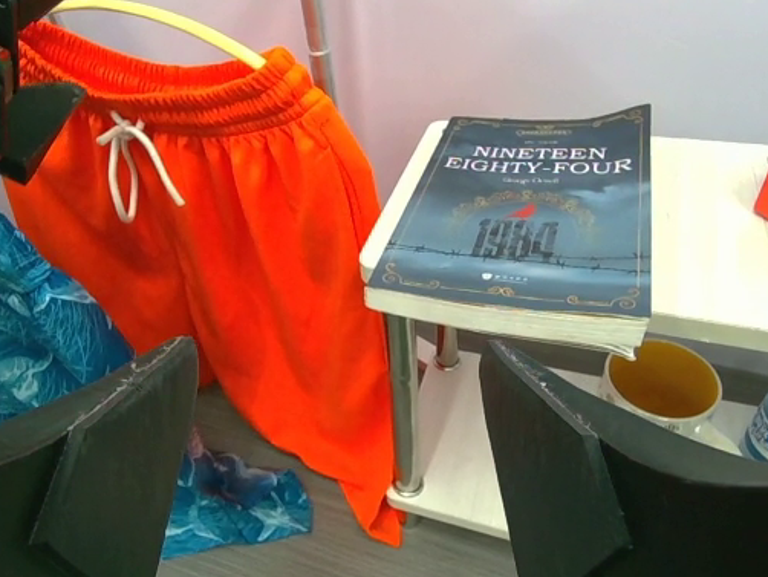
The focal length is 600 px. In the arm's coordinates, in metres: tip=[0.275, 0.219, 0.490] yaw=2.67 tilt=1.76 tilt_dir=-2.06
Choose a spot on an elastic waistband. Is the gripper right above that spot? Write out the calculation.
Elastic waistband: at (216, 100)
Going straight down, the gripper lands at: (375, 568)
Gap right in the picture ≈ -0.097 m
Gap up in the picture ≈ 0.303 m
Picture right, in the arm's axes = (cos(yaw), sin(yaw)) = (cos(2.67), sin(2.67)) = (-0.891, 0.454)
Picture up, in the arm's axes = (-sin(yaw), cos(yaw)) = (-0.454, -0.891)
Move = gap right * picture right + gap up * picture up = -0.097 * (-0.891, 0.454) + 0.303 * (-0.454, -0.891) = (-0.051, -0.314) m
Goal = tip + move = (0.275, 0.219) + (-0.051, -0.314) = (0.224, -0.095) m
Distance to move = sqrt((-0.051)^2 + (-0.314)^2) = 0.318 m
Lined up (within 0.02 m)? 0.318 >= 0.02, so no
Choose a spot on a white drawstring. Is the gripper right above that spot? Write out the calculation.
White drawstring: at (121, 132)
Going straight down, the gripper lands at: (375, 568)
Gap right in the picture ≈ -0.193 m
Gap up in the picture ≈ 0.346 m
Picture right, in the arm's axes = (cos(yaw), sin(yaw)) = (cos(2.67), sin(2.67)) = (-0.891, 0.454)
Picture up, in the arm's axes = (-sin(yaw), cos(yaw)) = (-0.454, -0.891)
Move = gap right * picture right + gap up * picture up = -0.193 * (-0.891, 0.454) + 0.346 * (-0.454, -0.891) = (0.015, -0.396) m
Goal = tip + move = (0.275, 0.219) + (0.015, -0.396) = (0.290, -0.177) m
Distance to move = sqrt(0.015^2 + (-0.396)^2) = 0.396 m
Lined up (within 0.02 m)? 0.396 >= 0.02, so no
